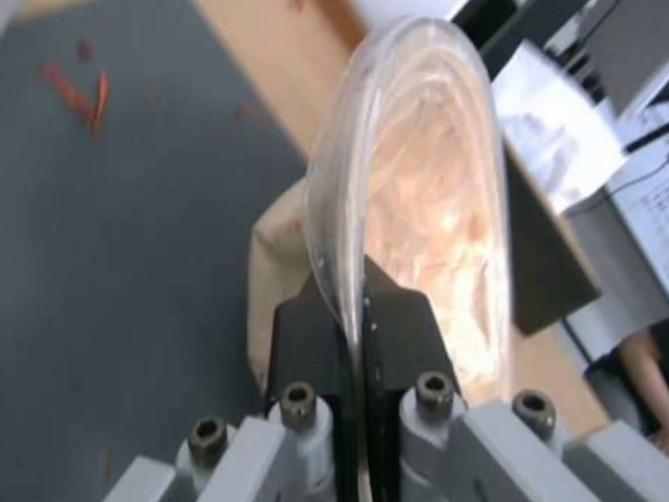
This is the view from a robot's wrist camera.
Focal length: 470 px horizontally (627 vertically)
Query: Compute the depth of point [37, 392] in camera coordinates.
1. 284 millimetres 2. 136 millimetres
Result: 2.
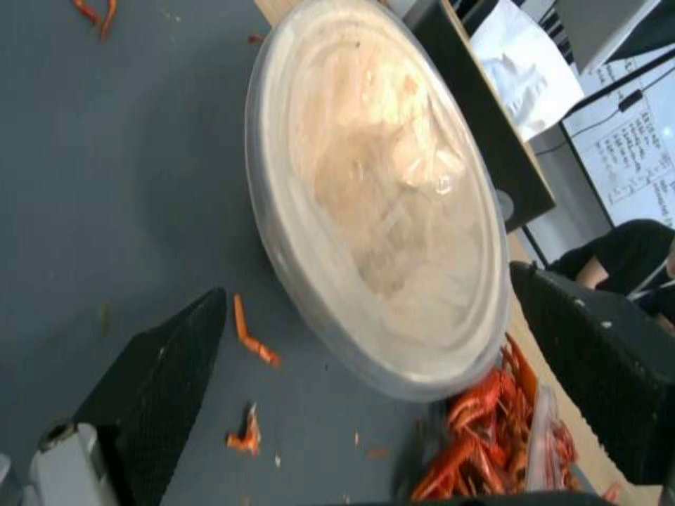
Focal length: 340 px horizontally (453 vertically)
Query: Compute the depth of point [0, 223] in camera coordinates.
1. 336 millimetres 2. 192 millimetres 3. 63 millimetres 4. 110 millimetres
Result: 4.
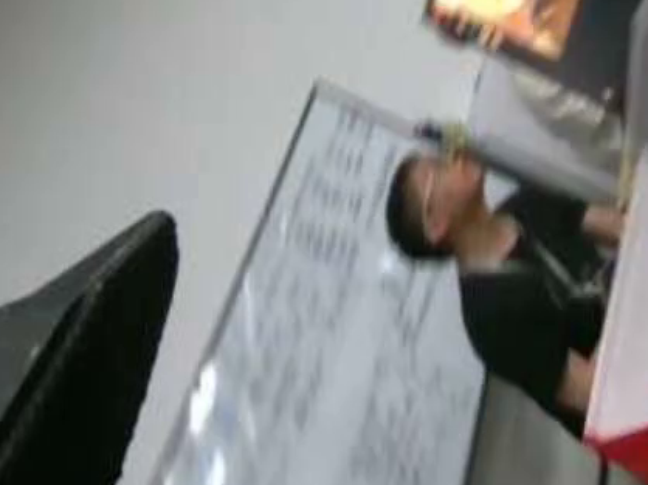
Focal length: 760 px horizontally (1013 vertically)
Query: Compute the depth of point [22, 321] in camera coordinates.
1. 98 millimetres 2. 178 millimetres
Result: 1.
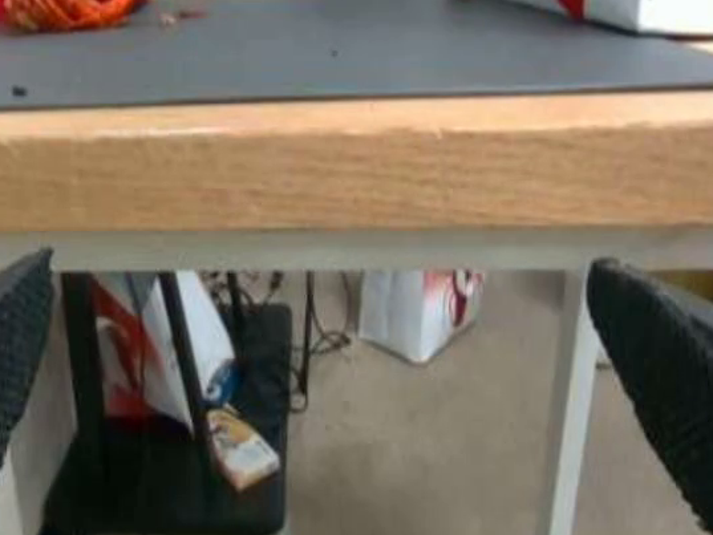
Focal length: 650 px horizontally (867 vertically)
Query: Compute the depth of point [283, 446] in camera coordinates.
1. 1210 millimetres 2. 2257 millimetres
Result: 1.
